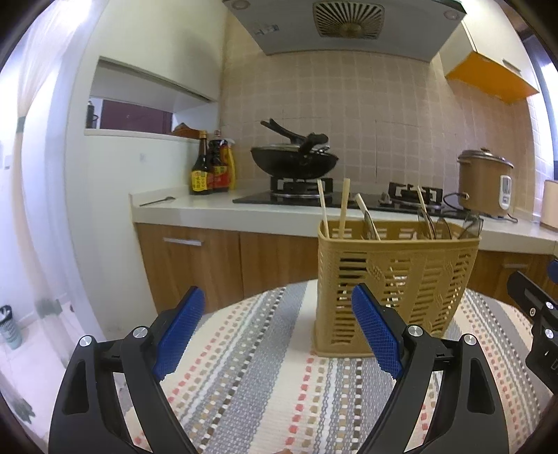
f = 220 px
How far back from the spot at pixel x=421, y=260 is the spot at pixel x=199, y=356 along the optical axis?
~0.051 m.
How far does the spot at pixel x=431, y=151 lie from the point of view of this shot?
~0.798 m.
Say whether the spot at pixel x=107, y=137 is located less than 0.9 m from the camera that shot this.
Yes.
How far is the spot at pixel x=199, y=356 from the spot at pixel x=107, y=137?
~0.640 m.
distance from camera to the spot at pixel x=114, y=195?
~0.512 m.
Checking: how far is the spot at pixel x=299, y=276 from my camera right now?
~0.500 m.
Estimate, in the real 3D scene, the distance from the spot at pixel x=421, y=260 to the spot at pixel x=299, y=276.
~0.354 m.
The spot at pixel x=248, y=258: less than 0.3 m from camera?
No.
